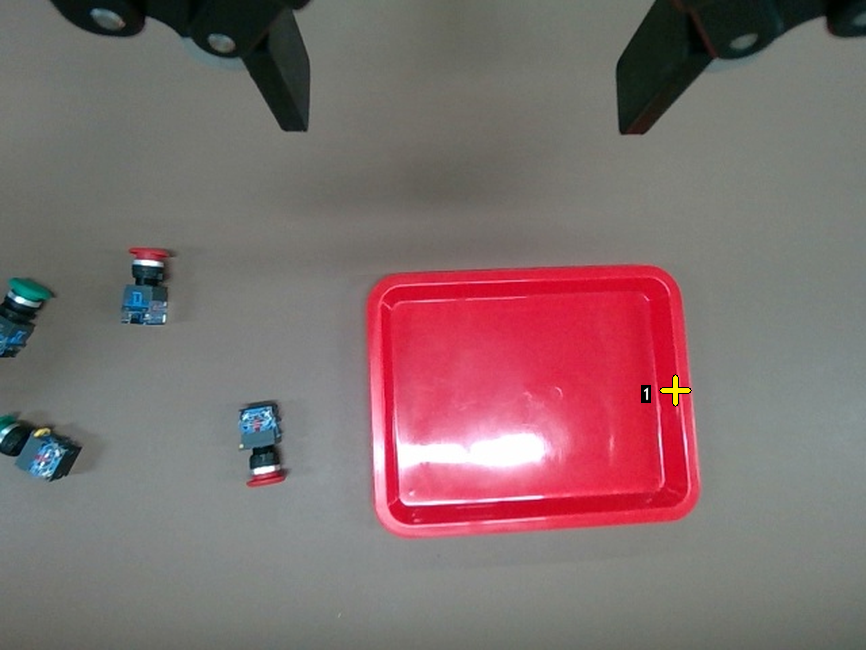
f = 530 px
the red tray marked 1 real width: 32.9 cm.
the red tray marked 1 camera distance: 54.3 cm.
